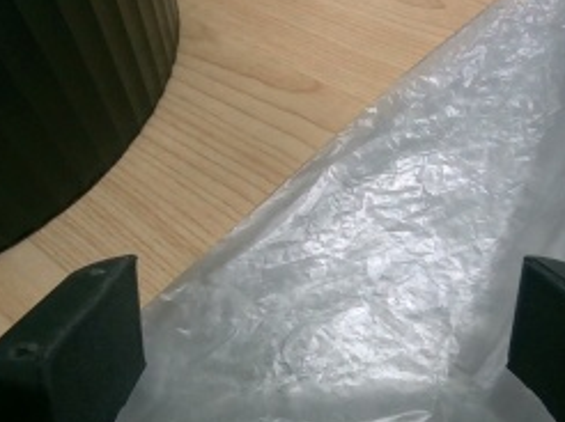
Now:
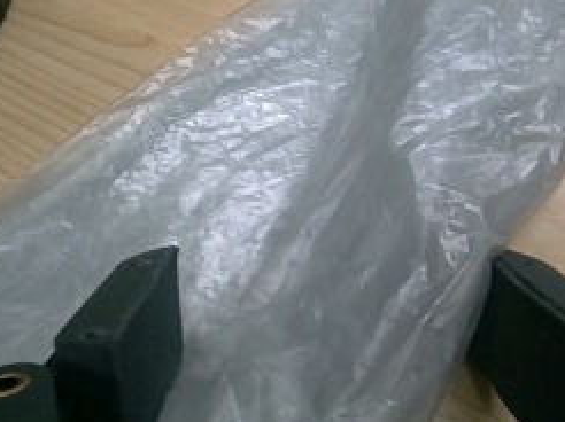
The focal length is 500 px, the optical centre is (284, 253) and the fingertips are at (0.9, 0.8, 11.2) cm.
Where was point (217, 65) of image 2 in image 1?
[396, 125]
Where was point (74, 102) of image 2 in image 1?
[252, 151]
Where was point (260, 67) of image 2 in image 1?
[439, 127]
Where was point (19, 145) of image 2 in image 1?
[207, 196]
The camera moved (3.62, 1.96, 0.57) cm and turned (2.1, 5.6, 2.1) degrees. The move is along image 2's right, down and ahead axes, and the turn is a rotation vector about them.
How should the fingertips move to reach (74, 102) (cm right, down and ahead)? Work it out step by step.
In image 1: (252, 151)
Lens distortion: small
Without the rotation = (252, 151) rotated by (-2.1, -5.6, -2.1) degrees = (199, 171)
Shift in x = 199 - 74 = 125 px
Pixels from centre = 199 - 284 = -85 px
Depth = (focal length · move right - pixels from centre · move ahead) / shift = (500 · 3.62 - (-85) · 0.57) / 125 = (1810 - (-48.45)) / 125 = 1858.45 / 125 = 14.9 cm
Right of the camera = (x - centre x) · depth / focal length = (74 - 284) · 14.9 / 500 = -6.3 cm
Down from the camera = (y - centre y) · depth / focal length = (102 - 253) · 14.9 / 500 = -4.5 cm
From the fingertips = (right, down, depth) - fingertips = (-6.3, -4.5, 14.9) - (0.9, 0.8, 11.2) = (-7.2, -5.3, 3.7) cm
Would the fingertips close on that exact spot? no
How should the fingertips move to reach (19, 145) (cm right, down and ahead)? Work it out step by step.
In image 1: (207, 196)
Lens distortion: small
Without the rotation = (207, 196) rotated by (-2.1, -5.6, -2.1) degrees = (155, 217)
Shift in x = 155 - 19 = 136 px
Pixels from centre = 155 - 284 = -129 px
Depth = (focal length · move right - pixels from centre · move ahead) / shift = (500 · 3.62 - (-129) · 0.57) / 136 = (1810 - (-73.53)) / 136 = 1883.53 / 136 = 13.8 cm
Right of the camera = (x - centre x) · depth / focal length = (19 - 284) · 13.8 / 500 = -7.3 cm
Down from the camera = (y - centre y) · depth / focal length = (145 - 253) · 13.8 / 500 = -3.0 cm
From the fingertips = (right, down, depth) - fingertips = (-7.3, -3.0, 13.8) - (0.9, 0.8, 11.2) = (-8.2, -3.8, 2.6) cm
Would the fingertips close on that exact spot? no
